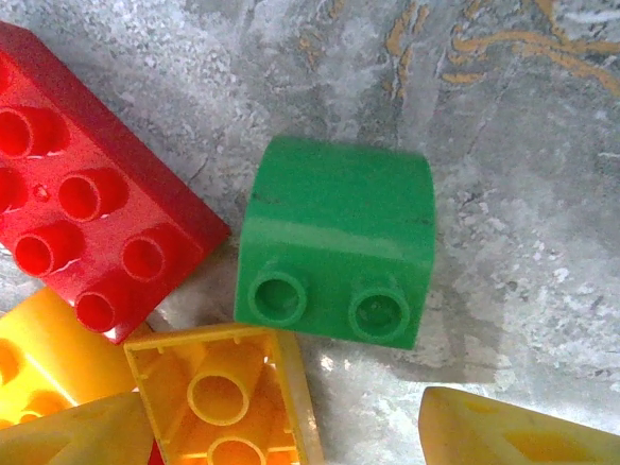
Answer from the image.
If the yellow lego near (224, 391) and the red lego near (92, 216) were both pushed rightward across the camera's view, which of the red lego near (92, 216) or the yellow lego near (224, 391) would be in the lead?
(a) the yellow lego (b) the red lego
(a) the yellow lego
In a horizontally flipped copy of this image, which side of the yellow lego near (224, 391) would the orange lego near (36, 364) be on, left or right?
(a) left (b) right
(b) right
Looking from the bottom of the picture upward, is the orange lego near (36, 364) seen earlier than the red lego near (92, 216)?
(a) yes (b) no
(a) yes
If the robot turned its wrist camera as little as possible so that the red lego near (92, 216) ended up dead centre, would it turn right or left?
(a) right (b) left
(b) left
